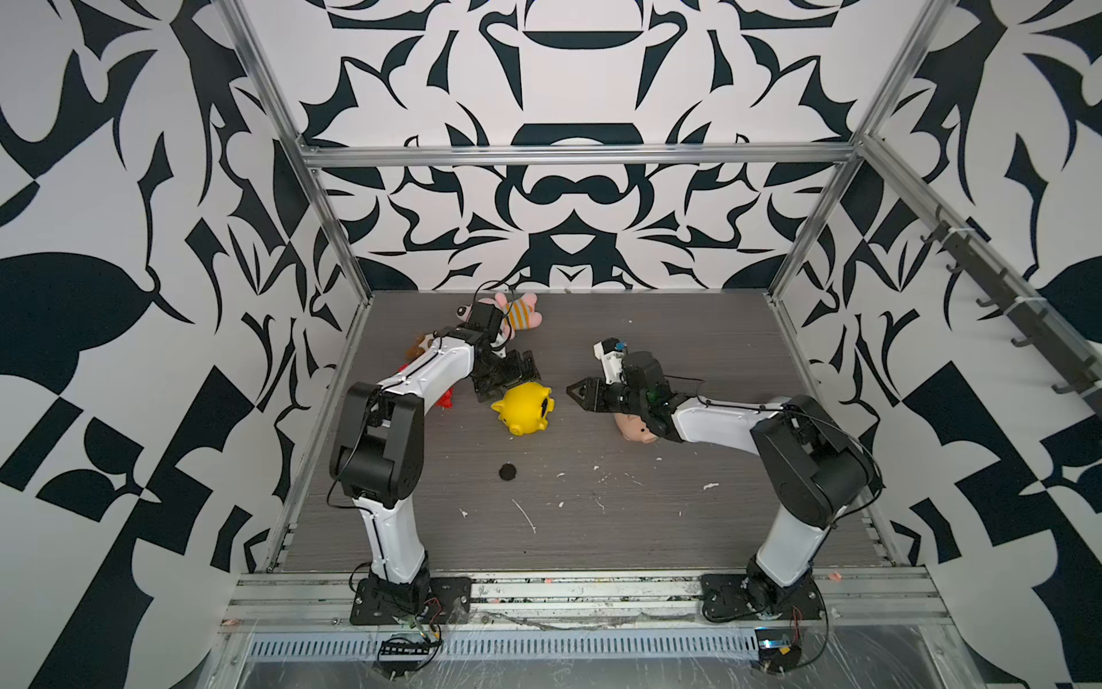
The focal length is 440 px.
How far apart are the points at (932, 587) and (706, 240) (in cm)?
84.0
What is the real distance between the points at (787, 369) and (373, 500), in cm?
98.3
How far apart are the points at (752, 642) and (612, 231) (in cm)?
89.7
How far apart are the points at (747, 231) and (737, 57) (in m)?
0.430
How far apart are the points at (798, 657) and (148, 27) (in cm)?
136.2
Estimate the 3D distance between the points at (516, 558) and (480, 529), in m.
0.089
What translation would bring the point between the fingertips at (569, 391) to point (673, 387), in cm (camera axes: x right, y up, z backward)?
17.5, 2.7, 16.2
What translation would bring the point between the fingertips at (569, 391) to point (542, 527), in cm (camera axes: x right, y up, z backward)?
-5.5, -25.3, 8.3
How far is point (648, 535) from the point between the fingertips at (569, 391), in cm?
31.6
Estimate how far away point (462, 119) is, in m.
0.897
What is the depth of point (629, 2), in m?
0.749
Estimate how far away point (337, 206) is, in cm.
105.2
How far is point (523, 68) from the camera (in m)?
0.827
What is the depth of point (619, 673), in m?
0.691
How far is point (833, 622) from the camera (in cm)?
72.7
